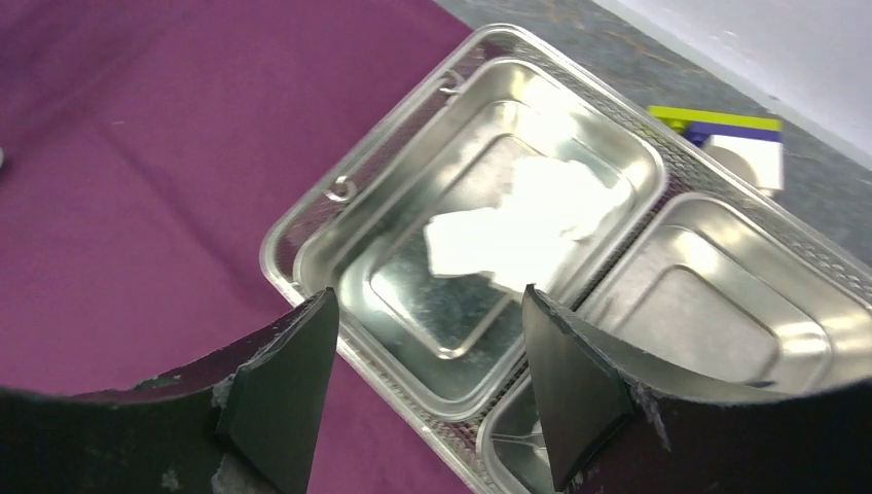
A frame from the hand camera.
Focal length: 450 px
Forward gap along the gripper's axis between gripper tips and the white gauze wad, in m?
The white gauze wad is 0.150m ahead.
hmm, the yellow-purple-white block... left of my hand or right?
That's right.
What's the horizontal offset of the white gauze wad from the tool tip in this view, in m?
Looks like 0.071m right.
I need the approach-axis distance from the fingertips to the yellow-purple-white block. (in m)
Approx. 0.190m.
